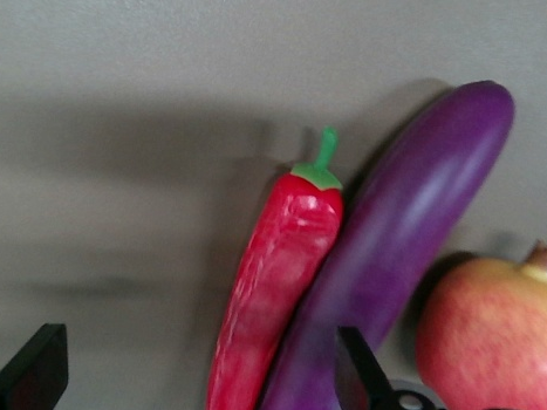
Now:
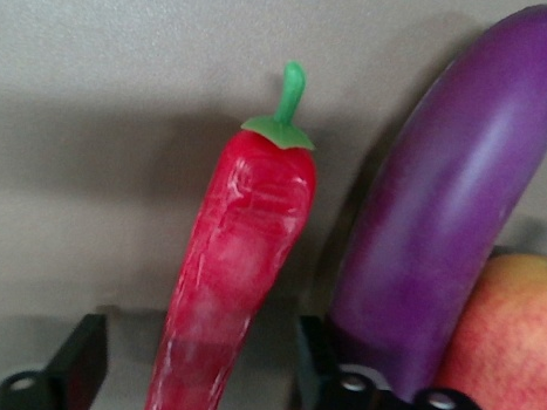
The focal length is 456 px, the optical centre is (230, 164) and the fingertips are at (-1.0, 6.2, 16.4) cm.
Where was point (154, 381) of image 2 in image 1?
[218, 356]
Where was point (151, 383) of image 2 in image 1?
[216, 357]
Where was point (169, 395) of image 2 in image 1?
[230, 367]
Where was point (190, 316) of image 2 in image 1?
[248, 307]
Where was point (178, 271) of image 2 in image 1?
[237, 272]
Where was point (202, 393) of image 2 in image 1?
[256, 363]
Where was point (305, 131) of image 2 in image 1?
[335, 175]
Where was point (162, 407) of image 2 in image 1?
[224, 376]
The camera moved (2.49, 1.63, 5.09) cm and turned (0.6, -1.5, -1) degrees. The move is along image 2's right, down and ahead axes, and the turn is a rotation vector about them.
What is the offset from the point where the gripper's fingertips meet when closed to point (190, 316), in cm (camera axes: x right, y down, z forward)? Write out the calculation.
Same point in image 1: (248, 307)
Lens distortion: small
With the camera's turn undone = (248, 307) rotated by (-0.6, 1.5, 1) degrees = (257, 313)
Shift in x = 257 - 190 = 67 px
Pixels from centre = 257 - 230 = 27 px
Depth = (focal length * move right - pixels from centre * move ahead) / shift = (456 * 2.49 - 27 * 5.09) / 67 = (1135.44 - 137.43) / 67 = 998.01 / 67 = 14.9 cm
Right of the camera = (x - centre x) * depth / focal length = (190 - 230) * 14.9 / 456 = -1.3 cm
Down from the camera = (y - centre y) * depth / focal length = (316 - 164) * 14.9 / 456 = 5.0 cm
From the fingertips = (right, down, depth) - fingertips = (-1.3, 5.0, 14.9) - (-1.0, 6.2, 16.4) = (-0.3, -1.2, -1.5) cm
Between the fingers? maybe
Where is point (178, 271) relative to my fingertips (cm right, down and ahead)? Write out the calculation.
Same point in image 1: (237, 272)
Lens distortion: small
With the camera's turn undone = (237, 272) rotated by (-0.6, 1.5, 1) degrees = (247, 277)
Shift in x = 247 - 178 = 69 px
Pixels from centre = 247 - 230 = 17 px
Depth = (focal length * move right - pixels from centre * move ahead) / shift = (456 * 2.49 - 17 * 5.09) / 69 = (1135.44 - 86.53) / 69 = 1048.91 / 69 = 15.2 cm
Right of the camera = (x - centre x) * depth / focal length = (178 - 230) * 15.2 / 456 = -1.7 cm
Down from the camera = (y - centre y) * depth / focal length = (271 - 164) * 15.2 / 456 = 3.6 cm
From the fingertips = (right, down, depth) - fingertips = (-1.7, 3.6, 15.2) - (-1.0, 6.2, 16.4) = (-0.7, -2.6, -1.2) cm
Between the fingers? no
